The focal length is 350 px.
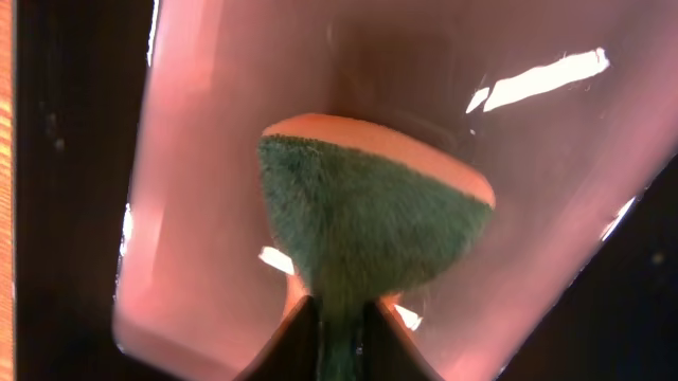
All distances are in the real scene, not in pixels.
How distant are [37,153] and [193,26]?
0.206ft

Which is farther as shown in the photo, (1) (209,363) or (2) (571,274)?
(1) (209,363)

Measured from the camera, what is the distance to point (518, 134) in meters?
0.109

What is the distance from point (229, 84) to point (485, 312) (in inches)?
5.02

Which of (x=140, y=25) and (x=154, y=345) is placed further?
(x=154, y=345)

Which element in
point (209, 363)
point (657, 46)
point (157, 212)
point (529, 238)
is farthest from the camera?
point (209, 363)

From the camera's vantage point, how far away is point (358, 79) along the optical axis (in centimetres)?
11.2

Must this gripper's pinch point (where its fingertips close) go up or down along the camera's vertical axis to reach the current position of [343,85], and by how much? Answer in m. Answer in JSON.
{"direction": "up", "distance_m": 0.069}

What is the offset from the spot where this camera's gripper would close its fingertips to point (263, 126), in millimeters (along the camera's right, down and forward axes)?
(-27, -57, 28)

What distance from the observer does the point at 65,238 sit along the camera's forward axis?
0.414ft

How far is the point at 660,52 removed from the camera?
95mm

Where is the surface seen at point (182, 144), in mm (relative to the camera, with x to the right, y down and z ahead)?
(-60, -18, 131)

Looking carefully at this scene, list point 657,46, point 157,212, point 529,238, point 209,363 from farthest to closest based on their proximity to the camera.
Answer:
point 209,363, point 157,212, point 529,238, point 657,46

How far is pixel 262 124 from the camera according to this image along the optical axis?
0.123 meters

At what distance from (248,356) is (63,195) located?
4.08 inches

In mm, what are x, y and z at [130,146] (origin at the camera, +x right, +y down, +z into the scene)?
(-81, -18, 133)

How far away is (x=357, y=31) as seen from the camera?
108 mm

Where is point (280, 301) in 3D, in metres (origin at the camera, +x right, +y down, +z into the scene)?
(-0.026, 0.047, 0.149)

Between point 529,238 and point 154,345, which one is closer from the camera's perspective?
point 529,238

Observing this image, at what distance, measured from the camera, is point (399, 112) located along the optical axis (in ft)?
0.372

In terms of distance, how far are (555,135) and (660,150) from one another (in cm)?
3.0

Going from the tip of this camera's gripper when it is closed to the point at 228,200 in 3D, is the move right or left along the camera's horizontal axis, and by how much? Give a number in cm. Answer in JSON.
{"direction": "left", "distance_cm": 4.3}

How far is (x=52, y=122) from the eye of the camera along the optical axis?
105mm

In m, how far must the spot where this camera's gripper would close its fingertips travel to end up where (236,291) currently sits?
0.072

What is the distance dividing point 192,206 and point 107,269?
2.13 inches

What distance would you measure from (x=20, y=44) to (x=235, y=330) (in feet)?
0.424

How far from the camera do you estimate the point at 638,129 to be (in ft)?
0.336
